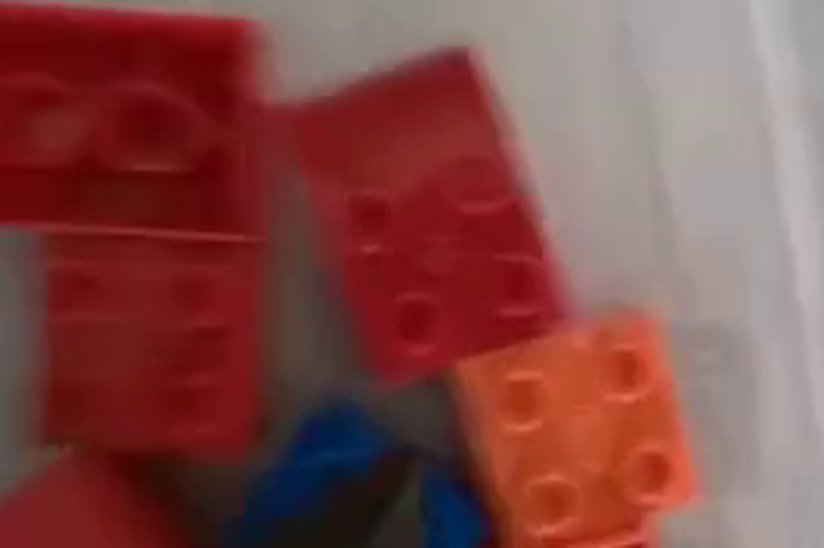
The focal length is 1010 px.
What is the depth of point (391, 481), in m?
0.093
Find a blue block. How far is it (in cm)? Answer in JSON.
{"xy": [339, 444], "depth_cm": 15.4}
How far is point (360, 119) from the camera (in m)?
0.153
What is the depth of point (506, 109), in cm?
17.1
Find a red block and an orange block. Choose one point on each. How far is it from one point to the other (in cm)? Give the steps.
Red block: pixel (435, 243), depth ≈ 15.2 cm
Orange block: pixel (565, 397), depth ≈ 15.2 cm
Gap across the image ≈ 3.0 cm
Depth gap = 15.2 − 15.2 = 0.0 cm
Distance = √(gap across the image² + depth gap²) = √(3.0² + 0.0²) = 3.0 cm
